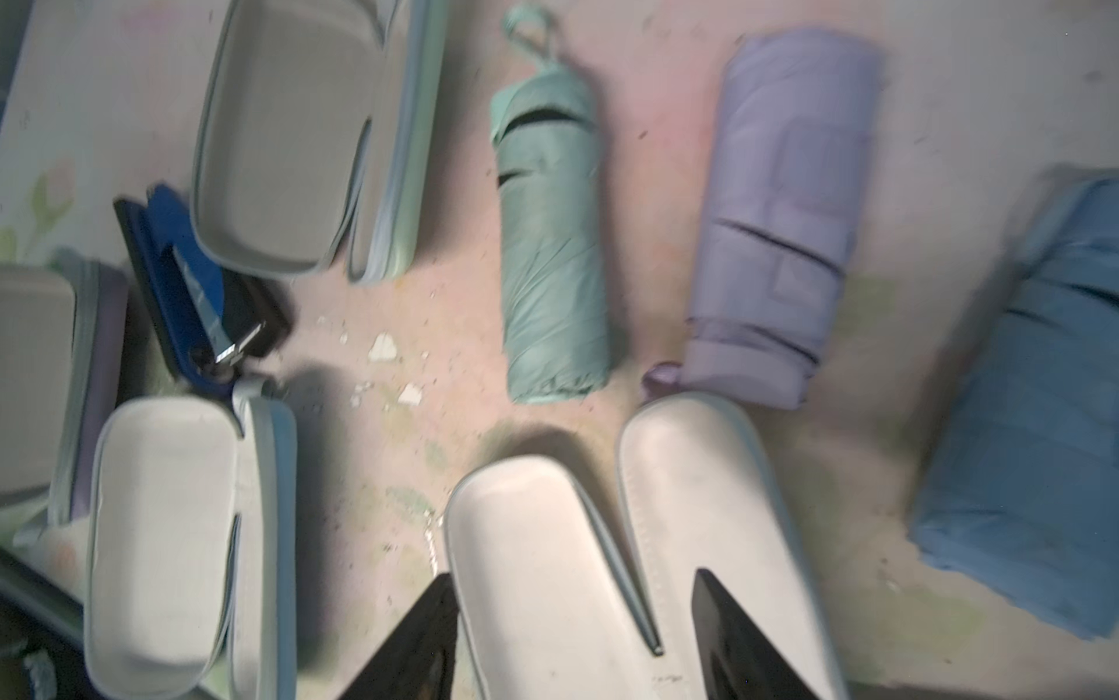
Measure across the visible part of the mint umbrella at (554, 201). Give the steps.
True size ≈ 5.3 cm
Endpoints: (500, 205), (601, 199)
Size in the image = √((601 − 500)² + (205 − 199)²) = 101 px
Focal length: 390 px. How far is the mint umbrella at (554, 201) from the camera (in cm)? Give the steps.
Depth = focal length × true size ÷ size in the image = 390 × 5.3 ÷ 101 = 20.5 cm
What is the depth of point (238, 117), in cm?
25.3
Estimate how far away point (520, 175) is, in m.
0.201
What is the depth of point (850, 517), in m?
0.187
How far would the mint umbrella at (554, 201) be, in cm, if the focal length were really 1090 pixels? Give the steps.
Depth = focal length × true size ÷ size in the image = 1090 × 5.3 ÷ 101 = 57.2 cm
